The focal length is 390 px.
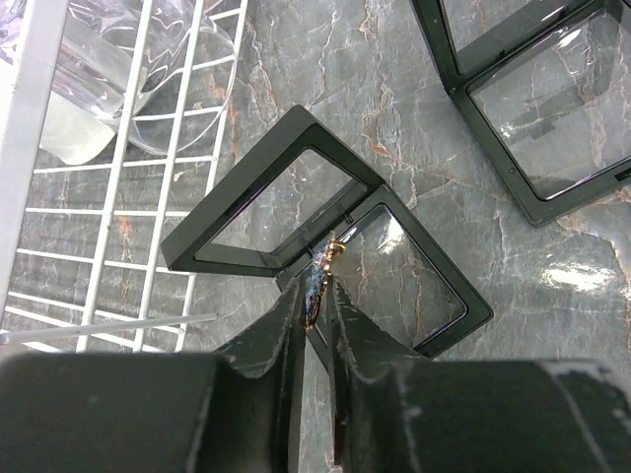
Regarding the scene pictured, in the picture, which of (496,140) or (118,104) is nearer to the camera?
(496,140)

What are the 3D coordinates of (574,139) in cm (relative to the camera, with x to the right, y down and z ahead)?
(9.3, -3.6, 14.0)

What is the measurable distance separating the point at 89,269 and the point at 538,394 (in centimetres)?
30.3

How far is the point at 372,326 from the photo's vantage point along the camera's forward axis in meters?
0.096

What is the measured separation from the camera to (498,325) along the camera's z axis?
143 mm

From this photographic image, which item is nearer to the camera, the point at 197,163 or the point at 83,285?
the point at 197,163

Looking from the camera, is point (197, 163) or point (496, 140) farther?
point (197, 163)

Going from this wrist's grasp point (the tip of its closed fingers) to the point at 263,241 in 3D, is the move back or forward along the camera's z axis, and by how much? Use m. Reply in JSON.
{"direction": "forward", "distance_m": 0.054}

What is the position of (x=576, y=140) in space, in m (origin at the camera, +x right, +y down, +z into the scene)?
(0.093, -0.036, 0.140)

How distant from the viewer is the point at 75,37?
0.505ft

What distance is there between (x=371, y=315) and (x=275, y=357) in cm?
9.6

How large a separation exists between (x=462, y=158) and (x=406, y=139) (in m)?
0.027

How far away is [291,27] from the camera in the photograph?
220 millimetres

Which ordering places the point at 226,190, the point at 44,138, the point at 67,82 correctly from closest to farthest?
the point at 226,190, the point at 67,82, the point at 44,138

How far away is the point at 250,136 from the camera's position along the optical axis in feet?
0.725

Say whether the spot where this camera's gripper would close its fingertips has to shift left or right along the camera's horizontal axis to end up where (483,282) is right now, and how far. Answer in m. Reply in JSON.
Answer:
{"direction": "right", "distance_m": 0.064}

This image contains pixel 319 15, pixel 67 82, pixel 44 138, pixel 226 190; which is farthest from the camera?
pixel 44 138

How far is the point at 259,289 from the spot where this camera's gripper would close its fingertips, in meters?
0.058

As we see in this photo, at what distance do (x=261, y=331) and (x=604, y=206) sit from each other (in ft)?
0.410

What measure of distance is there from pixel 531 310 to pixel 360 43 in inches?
5.83

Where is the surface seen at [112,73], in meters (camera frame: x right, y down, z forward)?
(-0.093, -0.074, 0.171)

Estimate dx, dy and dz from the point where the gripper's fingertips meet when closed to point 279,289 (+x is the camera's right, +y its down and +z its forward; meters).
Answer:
(-0.018, 0.006, 0.039)

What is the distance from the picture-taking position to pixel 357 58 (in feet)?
0.638

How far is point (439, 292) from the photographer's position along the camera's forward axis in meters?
0.153

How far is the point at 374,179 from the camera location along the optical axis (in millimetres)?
161

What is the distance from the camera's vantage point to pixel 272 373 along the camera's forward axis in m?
0.061

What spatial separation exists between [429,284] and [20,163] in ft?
0.476
